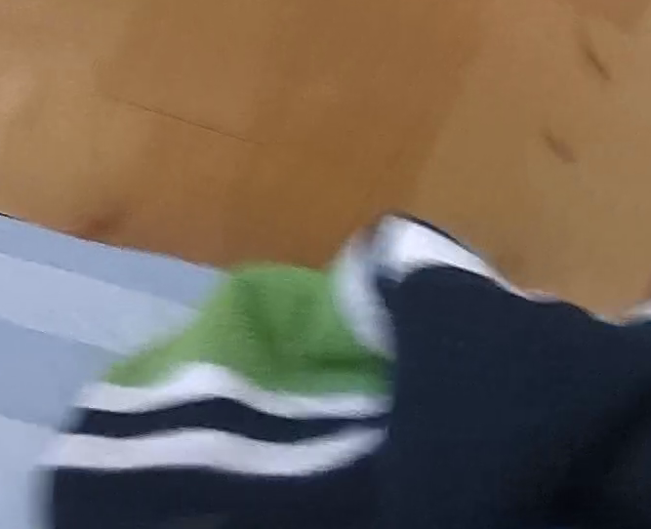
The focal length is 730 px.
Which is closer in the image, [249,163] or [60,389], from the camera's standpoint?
[60,389]

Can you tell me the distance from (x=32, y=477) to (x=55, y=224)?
0.249m

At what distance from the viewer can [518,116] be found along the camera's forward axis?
1.419 feet

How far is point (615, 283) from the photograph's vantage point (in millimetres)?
477

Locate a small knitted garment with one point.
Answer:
(468, 432)

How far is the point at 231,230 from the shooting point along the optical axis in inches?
17.12

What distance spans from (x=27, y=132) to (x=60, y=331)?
177 millimetres

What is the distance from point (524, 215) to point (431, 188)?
0.064 m

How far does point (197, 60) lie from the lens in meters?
0.398

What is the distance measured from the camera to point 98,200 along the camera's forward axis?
41.6 centimetres

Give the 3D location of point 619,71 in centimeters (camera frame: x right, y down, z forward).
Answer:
(18.2, -12.6, 42.6)

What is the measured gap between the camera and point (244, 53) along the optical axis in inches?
15.76

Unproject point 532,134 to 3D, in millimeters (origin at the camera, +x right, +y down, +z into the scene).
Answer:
(126, -83, 437)

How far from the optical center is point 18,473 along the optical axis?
193 mm

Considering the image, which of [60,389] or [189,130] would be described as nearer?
[60,389]

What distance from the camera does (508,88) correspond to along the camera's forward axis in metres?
0.425

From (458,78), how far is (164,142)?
17.4 centimetres
